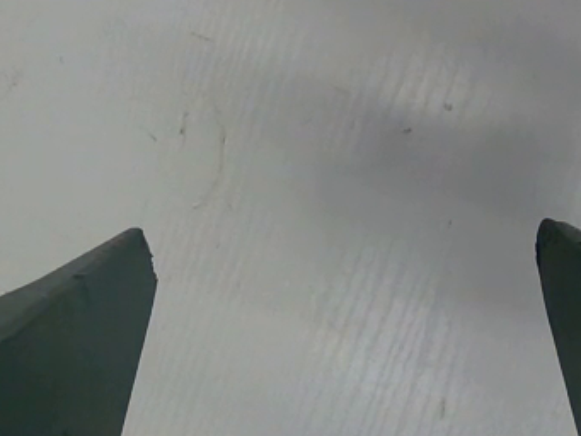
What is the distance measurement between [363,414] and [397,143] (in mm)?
102

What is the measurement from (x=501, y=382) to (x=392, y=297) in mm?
49

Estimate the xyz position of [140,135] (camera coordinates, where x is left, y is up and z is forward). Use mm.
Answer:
(58, 32, 262)

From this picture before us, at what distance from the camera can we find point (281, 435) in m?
0.264

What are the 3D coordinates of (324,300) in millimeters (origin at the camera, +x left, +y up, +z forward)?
(-13, -30, 250)

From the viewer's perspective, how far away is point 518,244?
0.226 m

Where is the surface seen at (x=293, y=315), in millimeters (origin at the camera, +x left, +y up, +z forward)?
(-2, -36, 255)

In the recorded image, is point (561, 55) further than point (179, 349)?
No

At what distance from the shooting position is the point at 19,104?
0.276 meters

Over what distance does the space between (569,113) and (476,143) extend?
0.033 metres

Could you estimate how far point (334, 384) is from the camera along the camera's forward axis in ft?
0.835

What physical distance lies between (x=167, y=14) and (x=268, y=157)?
2.63 inches

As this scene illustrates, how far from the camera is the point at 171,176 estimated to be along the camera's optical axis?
261 mm

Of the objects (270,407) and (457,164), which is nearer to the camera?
(457,164)

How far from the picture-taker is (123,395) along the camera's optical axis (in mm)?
135

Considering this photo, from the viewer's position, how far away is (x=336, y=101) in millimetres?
237

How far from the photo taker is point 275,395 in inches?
10.33

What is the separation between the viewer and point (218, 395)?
27.0cm

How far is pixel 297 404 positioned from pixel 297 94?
117 mm

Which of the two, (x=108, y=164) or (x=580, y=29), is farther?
(x=108, y=164)

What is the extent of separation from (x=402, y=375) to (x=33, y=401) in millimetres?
169
